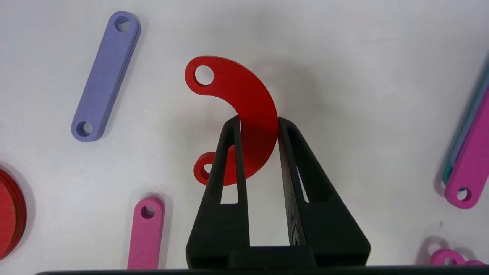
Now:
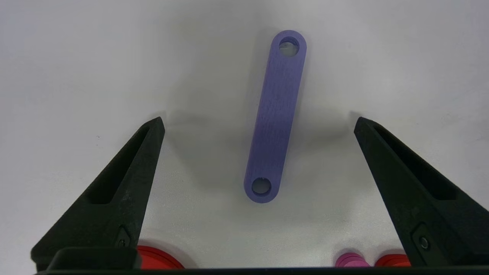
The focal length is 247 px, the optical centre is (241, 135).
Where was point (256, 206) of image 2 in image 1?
[86, 146]
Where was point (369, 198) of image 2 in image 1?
[177, 155]
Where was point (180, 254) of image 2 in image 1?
[19, 174]
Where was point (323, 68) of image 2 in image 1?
[157, 47]
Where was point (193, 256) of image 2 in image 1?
[30, 178]
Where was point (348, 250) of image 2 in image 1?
[153, 194]
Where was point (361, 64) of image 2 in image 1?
[188, 49]
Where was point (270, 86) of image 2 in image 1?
[103, 52]
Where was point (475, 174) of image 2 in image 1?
hidden
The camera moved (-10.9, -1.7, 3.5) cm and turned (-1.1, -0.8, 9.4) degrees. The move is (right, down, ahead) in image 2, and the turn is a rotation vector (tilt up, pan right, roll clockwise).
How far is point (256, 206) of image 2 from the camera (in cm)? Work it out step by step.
Same point in image 1: (86, 146)
Lens distortion: small
Without the rotation = (86, 146) rotated by (1.1, 0.8, -9.4) degrees = (94, 166)
Disparity in x = 94 − 256 = -162 px
Pixels from centre = 94 − 241 = -147 px
Depth = (focal length × move right − pixels from centre × move ahead) ÷ disparity = (247 × (-10.9) − (-147) × 3.5) ÷ (-162) = (-2692.3 − (-514.5)) ÷ (-162) = -2177.8 ÷ (-162) = 13.4 cm
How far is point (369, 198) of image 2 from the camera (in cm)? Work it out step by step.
Same point in image 1: (177, 155)
Lens distortion: small
Without the rotation = (177, 155) rotated by (1.1, 0.8, -9.4) degrees = (184, 160)
Disparity in x = 184 − 369 = -185 px
Pixels from centre = 184 − 241 = -57 px
Depth = (focal length × move right − pixels from centre × move ahead) ÷ disparity = (247 × (-10.9) − (-57) × 3.5) ÷ (-185) = (-2692.3 − (-199.5)) ÷ (-185) = -2492.8 ÷ (-185) = 13.5 cm
